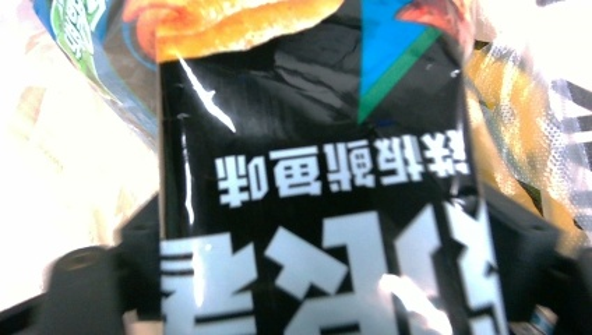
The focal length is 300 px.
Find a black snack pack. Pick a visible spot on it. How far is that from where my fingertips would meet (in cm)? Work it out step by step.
Where the fingertips would meet: pixel (319, 190), depth ≈ 11.2 cm
Black snack pack: pixel (314, 168), depth ≈ 3.9 cm
Ahead = object depth - fingertip depth = 3.9 - 11.2 = -7.3 cm
Right of the fingertips ≈ -0.6 cm
Down from the fingertips ≈ -0.8 cm
Total distance = √(ahead² + right² + down²) = √((-7.3)² + (-0.6)² + (-0.8)²) = 7.4 cm
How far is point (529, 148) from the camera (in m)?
0.120
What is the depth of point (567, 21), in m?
0.114
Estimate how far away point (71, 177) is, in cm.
13.4
